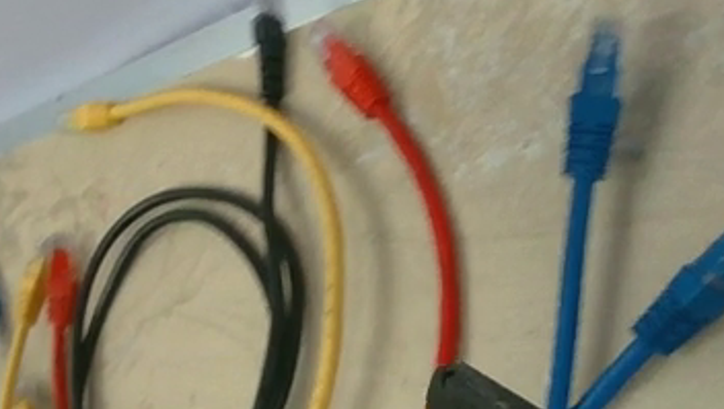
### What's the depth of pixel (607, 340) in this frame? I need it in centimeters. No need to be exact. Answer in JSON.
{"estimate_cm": 25}

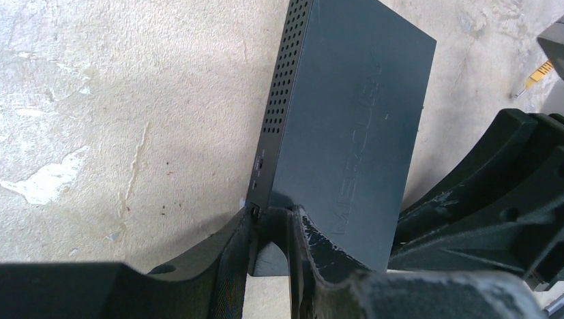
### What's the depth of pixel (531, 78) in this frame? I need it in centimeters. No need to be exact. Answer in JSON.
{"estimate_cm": 28}

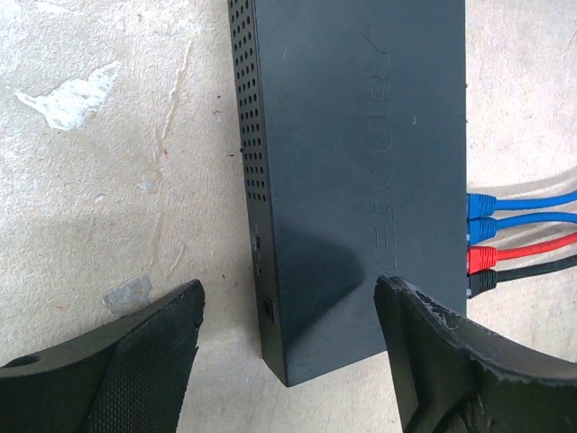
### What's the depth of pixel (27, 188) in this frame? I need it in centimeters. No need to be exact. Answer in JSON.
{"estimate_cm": 13}

